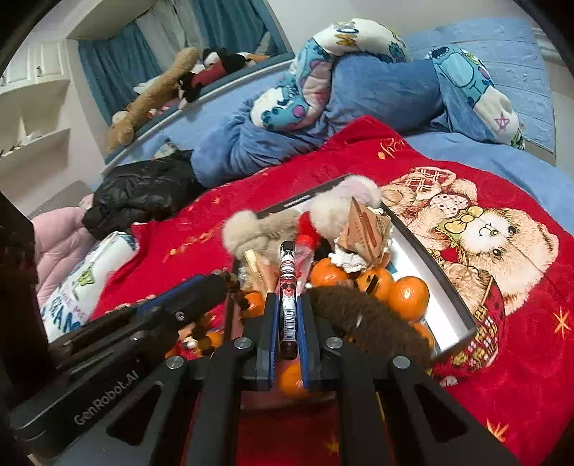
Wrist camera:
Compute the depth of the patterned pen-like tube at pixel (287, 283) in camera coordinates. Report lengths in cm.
roughly 12.8 cm

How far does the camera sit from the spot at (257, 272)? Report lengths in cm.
roughly 23.8 cm

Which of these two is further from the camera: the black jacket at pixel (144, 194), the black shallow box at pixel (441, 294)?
the black jacket

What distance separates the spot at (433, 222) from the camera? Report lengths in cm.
roughly 23.8 cm

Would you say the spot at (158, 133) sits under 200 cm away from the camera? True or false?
true

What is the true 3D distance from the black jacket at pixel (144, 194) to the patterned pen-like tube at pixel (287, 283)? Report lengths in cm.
roughly 84.2 cm

